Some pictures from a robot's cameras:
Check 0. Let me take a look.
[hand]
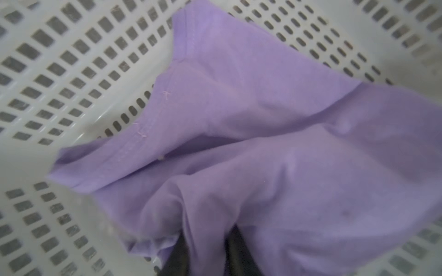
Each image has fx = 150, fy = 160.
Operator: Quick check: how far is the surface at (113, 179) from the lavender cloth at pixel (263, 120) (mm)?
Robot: 114
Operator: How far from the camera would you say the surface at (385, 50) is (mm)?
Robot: 138
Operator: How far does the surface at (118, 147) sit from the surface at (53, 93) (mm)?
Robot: 58
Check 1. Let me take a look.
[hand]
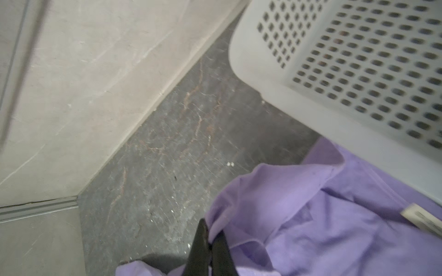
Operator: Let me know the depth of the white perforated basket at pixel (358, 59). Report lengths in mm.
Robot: 187
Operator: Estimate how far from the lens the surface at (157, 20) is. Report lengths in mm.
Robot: 268
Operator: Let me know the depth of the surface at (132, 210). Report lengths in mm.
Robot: 399
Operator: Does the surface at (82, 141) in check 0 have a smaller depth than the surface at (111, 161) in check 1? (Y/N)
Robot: Y
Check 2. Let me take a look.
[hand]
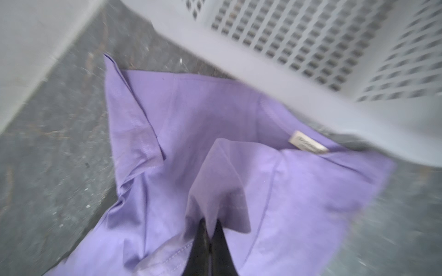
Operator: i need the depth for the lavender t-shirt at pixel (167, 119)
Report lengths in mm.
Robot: 219
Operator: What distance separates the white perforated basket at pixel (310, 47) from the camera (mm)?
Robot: 181
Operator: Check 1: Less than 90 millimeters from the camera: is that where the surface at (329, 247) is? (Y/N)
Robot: N
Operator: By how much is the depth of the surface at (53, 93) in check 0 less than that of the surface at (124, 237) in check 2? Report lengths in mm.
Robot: 122
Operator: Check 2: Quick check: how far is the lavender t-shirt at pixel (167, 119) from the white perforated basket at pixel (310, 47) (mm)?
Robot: 197
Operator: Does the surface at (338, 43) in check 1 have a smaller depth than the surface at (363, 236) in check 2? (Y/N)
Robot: N
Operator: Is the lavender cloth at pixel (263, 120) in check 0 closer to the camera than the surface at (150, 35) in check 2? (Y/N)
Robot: Y
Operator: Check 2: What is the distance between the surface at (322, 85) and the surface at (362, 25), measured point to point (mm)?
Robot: 69
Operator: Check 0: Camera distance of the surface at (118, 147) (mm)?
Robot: 113
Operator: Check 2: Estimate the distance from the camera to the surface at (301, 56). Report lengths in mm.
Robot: 183
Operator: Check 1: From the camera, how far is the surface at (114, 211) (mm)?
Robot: 444
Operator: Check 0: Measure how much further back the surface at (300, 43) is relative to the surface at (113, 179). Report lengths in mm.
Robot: 38
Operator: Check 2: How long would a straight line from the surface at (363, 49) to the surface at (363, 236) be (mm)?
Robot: 192
